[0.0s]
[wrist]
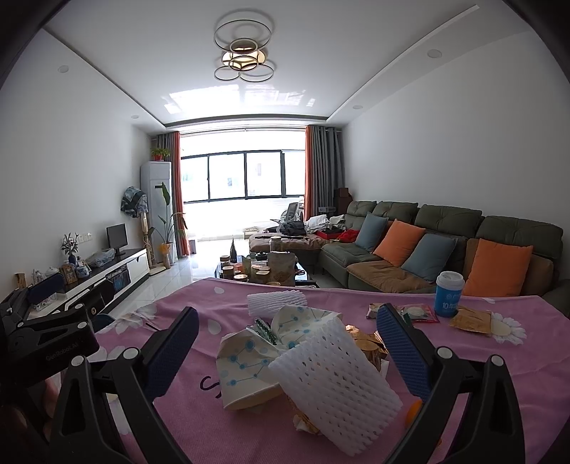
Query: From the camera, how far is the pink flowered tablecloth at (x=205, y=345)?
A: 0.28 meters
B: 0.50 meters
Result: A
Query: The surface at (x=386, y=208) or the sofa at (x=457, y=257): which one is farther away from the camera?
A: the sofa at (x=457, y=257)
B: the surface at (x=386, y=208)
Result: B
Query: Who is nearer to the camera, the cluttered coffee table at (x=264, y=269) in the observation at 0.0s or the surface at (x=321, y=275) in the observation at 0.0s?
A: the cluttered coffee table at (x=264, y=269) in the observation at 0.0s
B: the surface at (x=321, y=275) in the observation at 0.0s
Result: A
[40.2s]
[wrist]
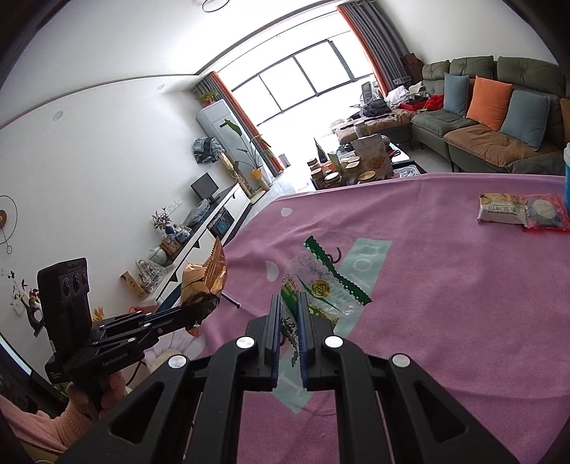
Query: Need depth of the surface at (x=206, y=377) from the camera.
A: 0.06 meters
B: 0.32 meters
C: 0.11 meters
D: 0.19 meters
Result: A
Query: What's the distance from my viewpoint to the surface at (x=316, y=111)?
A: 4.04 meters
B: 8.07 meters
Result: A
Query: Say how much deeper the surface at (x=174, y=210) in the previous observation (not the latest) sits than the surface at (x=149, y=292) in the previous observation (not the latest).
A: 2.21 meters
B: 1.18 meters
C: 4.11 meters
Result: B
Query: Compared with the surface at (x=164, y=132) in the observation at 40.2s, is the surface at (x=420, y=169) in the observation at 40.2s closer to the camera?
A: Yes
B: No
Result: A
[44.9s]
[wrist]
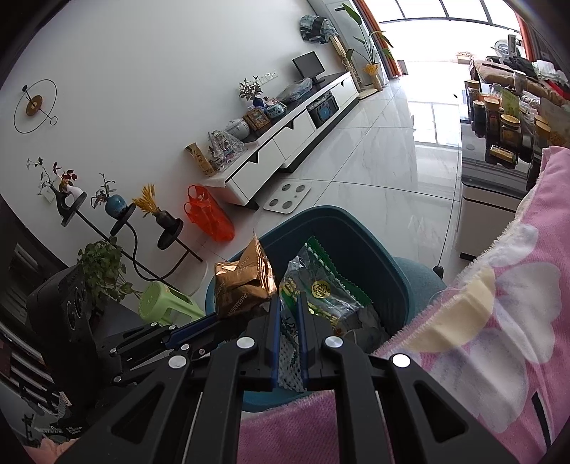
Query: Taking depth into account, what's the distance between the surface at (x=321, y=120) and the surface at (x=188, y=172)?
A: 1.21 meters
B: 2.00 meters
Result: A
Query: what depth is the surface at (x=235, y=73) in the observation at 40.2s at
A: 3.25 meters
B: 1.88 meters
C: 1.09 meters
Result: A
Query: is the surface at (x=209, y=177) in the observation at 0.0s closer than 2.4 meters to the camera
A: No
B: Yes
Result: A
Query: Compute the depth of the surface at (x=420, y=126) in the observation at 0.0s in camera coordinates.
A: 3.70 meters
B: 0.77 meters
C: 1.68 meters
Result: C
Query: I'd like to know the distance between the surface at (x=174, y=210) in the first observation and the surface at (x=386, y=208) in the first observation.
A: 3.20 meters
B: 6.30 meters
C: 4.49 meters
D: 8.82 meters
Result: A
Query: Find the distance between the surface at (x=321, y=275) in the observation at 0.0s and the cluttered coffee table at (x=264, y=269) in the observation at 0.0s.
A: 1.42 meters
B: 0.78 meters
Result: A
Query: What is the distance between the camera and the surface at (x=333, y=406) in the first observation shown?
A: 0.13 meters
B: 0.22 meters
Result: A
